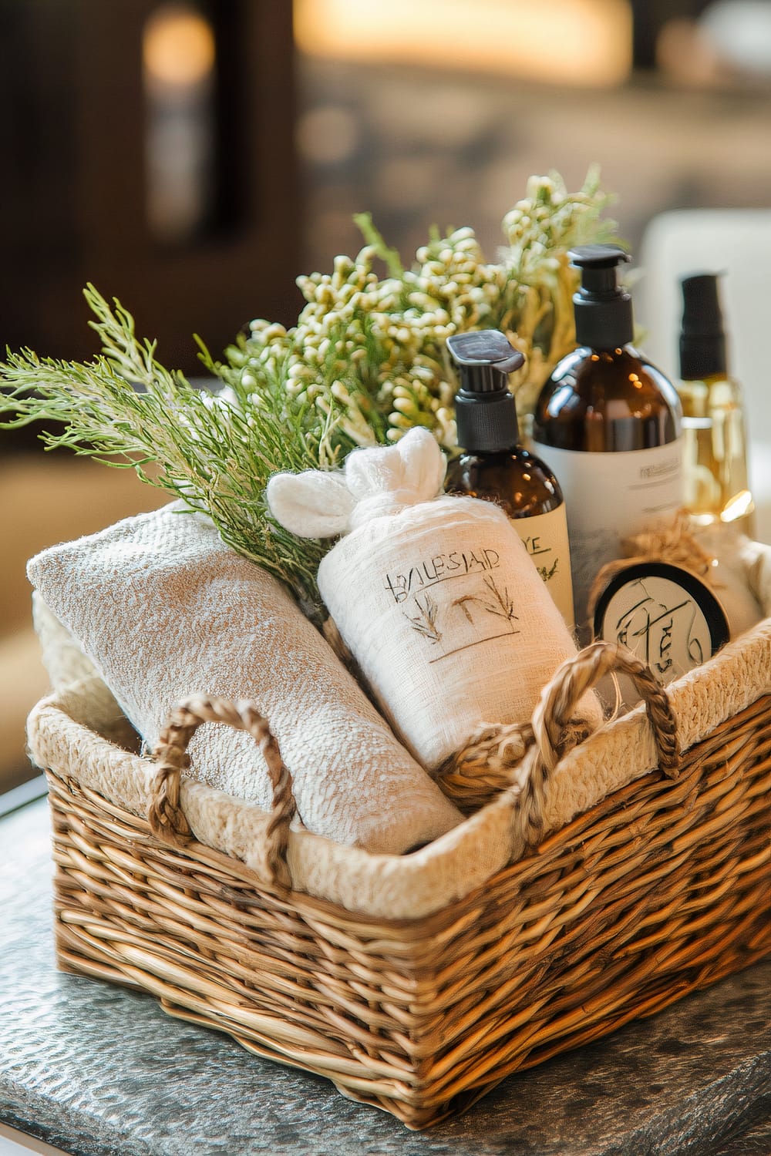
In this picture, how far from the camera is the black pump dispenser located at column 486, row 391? I'd say 80.8 centimetres.
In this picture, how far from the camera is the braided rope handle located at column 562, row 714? I'd say 69.3 centimetres.
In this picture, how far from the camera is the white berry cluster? I'd say 93.5 centimetres.
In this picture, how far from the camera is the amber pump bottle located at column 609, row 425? I'd say 85.5 centimetres.
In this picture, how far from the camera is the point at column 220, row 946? I'd say 75.3 centimetres.
